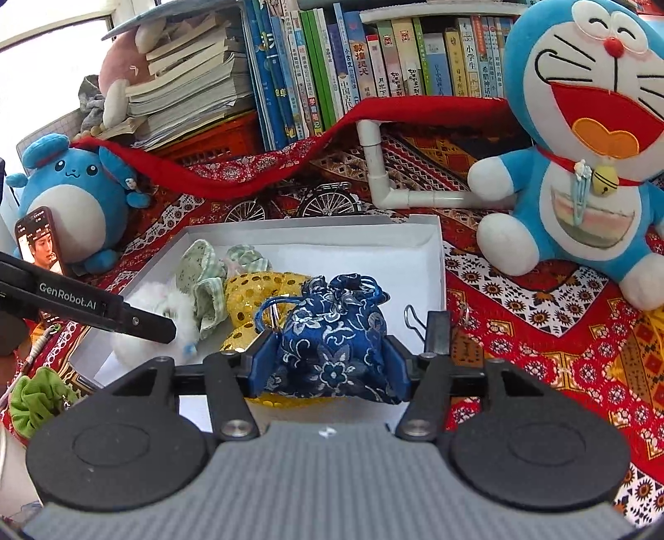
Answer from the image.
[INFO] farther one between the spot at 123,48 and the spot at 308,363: the spot at 123,48
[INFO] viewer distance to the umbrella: not found
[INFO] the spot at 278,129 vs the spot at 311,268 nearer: the spot at 311,268
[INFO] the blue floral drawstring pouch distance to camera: 0.127 meters
